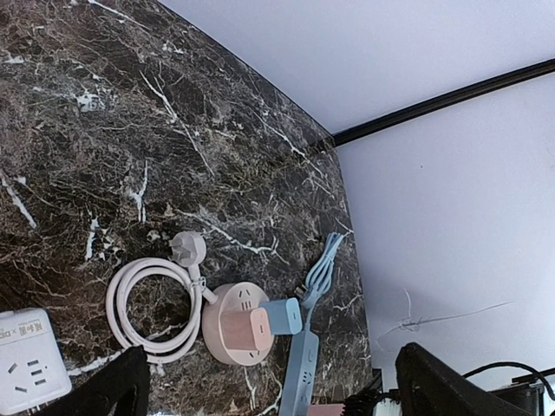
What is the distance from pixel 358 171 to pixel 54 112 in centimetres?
83.3

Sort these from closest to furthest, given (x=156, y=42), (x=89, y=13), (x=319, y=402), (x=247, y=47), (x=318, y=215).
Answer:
(x=89, y=13), (x=156, y=42), (x=319, y=402), (x=247, y=47), (x=318, y=215)

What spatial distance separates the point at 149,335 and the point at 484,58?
0.93 meters

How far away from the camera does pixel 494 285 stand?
23.77 inches

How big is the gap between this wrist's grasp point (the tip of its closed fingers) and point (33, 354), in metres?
0.15

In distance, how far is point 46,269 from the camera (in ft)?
0.62

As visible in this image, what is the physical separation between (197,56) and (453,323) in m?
0.85

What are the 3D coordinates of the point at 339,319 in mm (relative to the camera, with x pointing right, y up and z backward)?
(147, -233, -590)

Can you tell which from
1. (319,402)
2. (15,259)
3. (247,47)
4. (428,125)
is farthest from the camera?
(428,125)

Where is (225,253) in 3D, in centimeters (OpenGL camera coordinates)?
(-5.6, -5.6, -37.1)

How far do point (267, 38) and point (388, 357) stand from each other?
862mm

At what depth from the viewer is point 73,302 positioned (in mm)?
201

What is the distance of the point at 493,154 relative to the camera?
0.66 metres

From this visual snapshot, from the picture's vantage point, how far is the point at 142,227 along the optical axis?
0.922 ft

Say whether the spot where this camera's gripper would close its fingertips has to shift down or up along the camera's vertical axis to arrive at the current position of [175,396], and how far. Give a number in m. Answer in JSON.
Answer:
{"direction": "down", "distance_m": 0.135}

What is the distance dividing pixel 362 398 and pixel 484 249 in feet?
2.02

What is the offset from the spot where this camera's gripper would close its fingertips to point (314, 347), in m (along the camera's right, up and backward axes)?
(0.067, -0.163, -0.336)

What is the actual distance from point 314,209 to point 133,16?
0.49 m

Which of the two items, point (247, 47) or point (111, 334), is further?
point (247, 47)

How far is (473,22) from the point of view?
473 mm

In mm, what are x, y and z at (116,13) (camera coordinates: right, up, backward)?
(-205, 261, -301)

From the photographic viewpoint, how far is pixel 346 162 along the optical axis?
3.057 ft

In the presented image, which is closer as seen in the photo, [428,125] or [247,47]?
[247,47]

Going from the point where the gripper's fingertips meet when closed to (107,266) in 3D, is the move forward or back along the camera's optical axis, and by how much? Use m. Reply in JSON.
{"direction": "forward", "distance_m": 0.146}

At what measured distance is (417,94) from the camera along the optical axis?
74.5 cm

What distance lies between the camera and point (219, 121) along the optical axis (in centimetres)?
43.2
